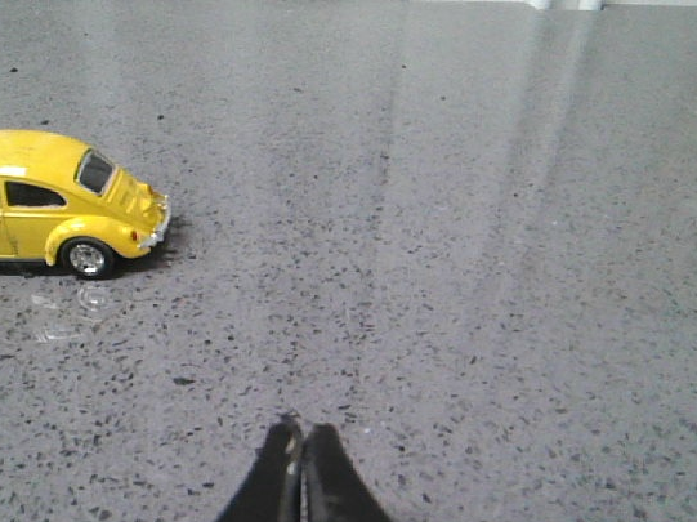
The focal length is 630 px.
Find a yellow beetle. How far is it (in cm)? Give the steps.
Position in the image: (18, 193)
Opposite edges: (25, 259), (29, 130)
Size in the image = sqrt((29 - 25)^2 + (259 - 130)^2) = 129 px
True size: about 4.8 cm
Distance from the camera = focal length * true size / size in the image = 630 * 4.8 / 129 = 23.4 cm
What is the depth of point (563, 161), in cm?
32.5
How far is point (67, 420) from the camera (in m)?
0.175
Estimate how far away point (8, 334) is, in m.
0.202
